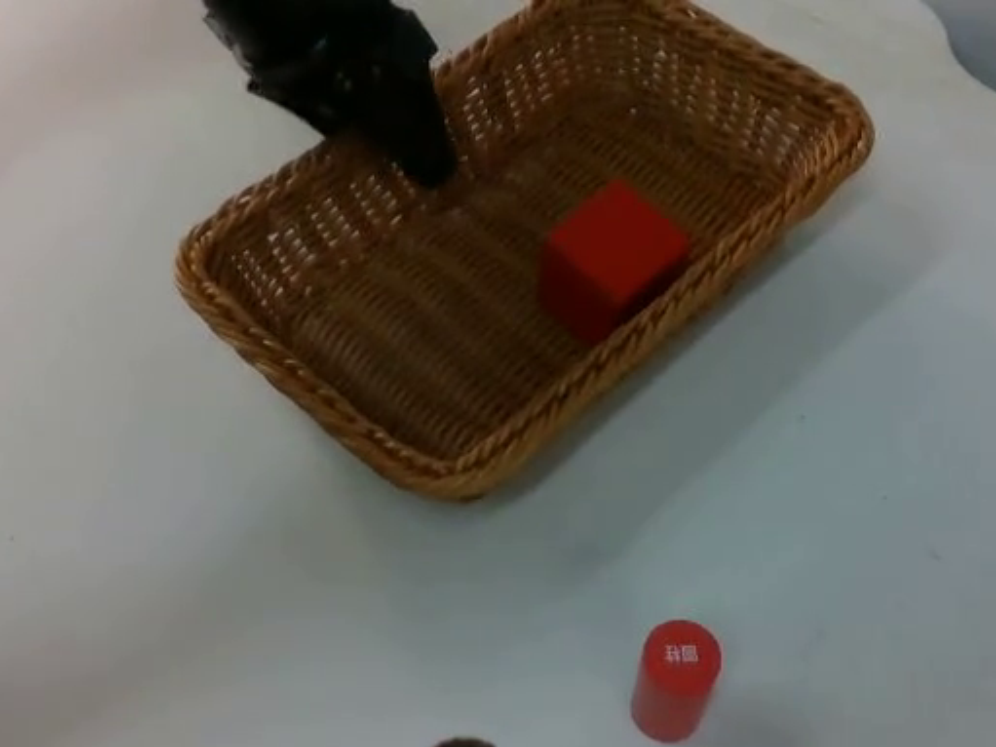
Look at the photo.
Query: Please check if the red block at (614, 254)'s width goes beyond 41 mm.
Result: yes
